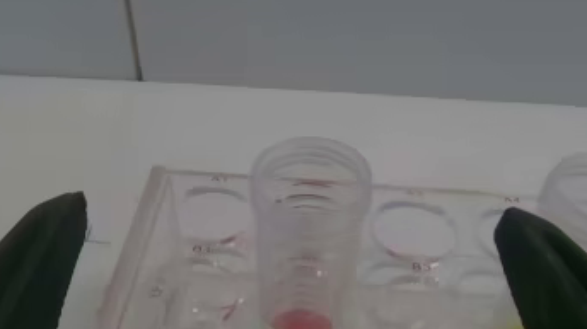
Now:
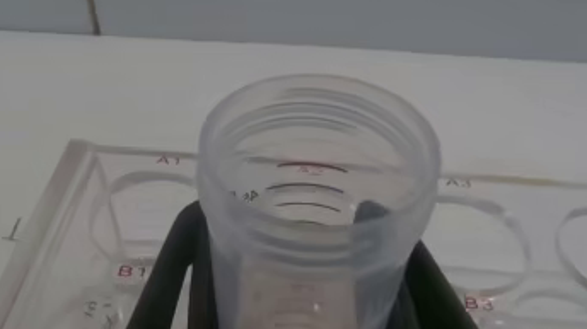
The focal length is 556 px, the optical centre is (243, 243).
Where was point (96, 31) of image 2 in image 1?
[139, 77]
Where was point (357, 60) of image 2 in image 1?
[346, 102]
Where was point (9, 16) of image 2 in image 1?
[64, 67]
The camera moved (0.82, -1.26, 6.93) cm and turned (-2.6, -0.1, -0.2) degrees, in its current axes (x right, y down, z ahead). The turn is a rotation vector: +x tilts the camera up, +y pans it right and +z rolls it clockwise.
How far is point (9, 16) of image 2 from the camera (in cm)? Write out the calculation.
In image 1: (64, 67)
Lens distortion: small
Corrected for the turn = (64, 67) rotated by (2.6, 0.1, 0.2) degrees = (63, 38)
Parallax in x = 63 - 9 = 54 px
Pixels from centre = 63 - 243 = -180 px
Depth = (focal length * move right - pixels from centre * move ahead) / parallax = (556 * 0.82 - (-180) * 6.93) / 54 = (455.92 - (-1247.4)) / 54 = 1703.32 / 54 = 31.5 cm
